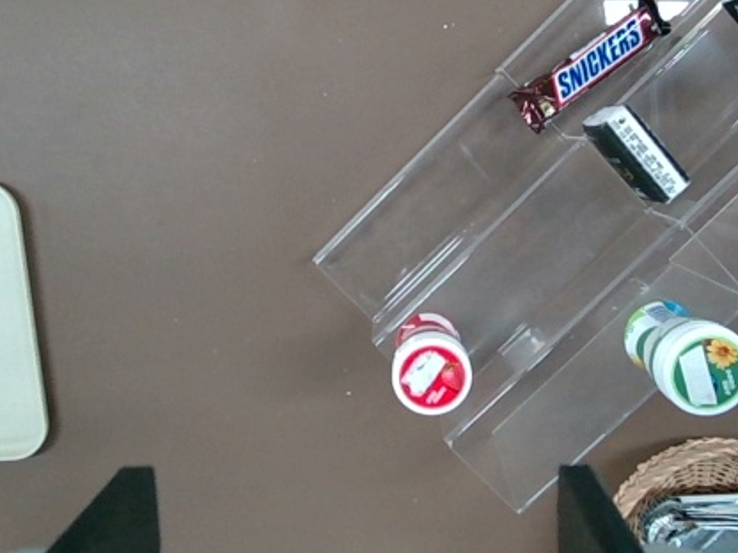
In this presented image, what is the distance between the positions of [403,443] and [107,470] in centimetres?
28.5

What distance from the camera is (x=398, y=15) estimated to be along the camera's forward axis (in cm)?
57.9

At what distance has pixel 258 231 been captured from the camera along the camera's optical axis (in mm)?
616

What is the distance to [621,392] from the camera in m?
0.530

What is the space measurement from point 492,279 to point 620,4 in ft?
0.831

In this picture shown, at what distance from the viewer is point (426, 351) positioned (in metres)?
0.447

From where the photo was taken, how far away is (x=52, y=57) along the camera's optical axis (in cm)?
60.4

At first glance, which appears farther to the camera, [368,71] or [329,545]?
[329,545]

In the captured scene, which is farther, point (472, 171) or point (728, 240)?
point (472, 171)

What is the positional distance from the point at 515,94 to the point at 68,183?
0.387 m

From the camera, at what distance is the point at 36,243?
632 millimetres

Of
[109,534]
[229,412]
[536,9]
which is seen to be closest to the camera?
[109,534]

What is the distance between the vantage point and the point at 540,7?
571 millimetres

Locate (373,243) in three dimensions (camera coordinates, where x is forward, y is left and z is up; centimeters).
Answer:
(61.1, -0.4, 2.9)

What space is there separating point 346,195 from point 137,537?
0.485 m

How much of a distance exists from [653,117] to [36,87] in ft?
1.721

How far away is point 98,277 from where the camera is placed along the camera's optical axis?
2.076ft

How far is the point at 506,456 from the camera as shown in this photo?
1.859ft

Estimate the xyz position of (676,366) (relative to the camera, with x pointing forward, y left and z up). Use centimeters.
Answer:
(38.3, -16.9, -4.9)

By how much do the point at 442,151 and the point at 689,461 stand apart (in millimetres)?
336

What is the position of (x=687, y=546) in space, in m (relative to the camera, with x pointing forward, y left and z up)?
(0.597, -0.268, -0.227)

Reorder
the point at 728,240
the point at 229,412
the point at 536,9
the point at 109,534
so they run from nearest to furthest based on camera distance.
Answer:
the point at 109,534
the point at 728,240
the point at 536,9
the point at 229,412
